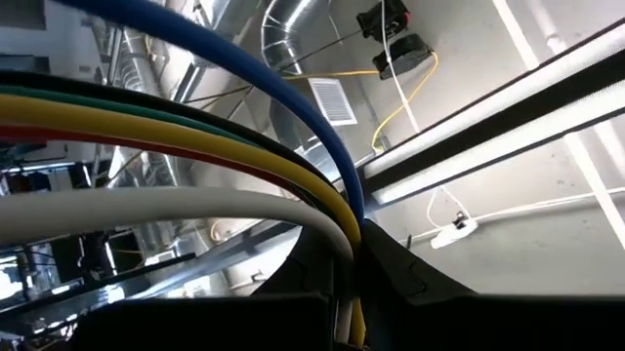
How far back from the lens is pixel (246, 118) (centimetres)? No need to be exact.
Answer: 334
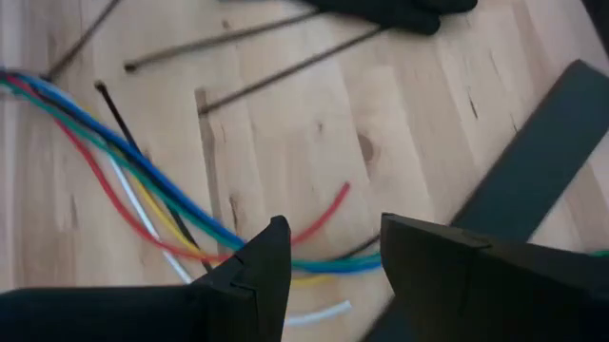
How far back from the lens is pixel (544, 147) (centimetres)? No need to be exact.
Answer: 24
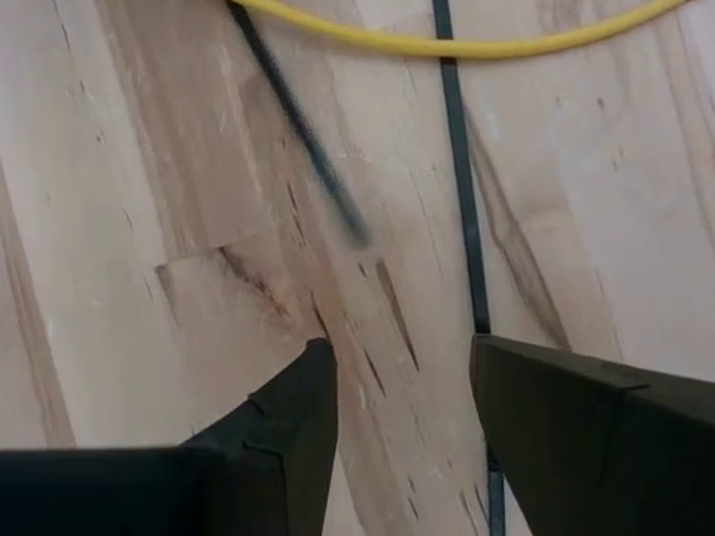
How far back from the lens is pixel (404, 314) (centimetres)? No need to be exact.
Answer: 15
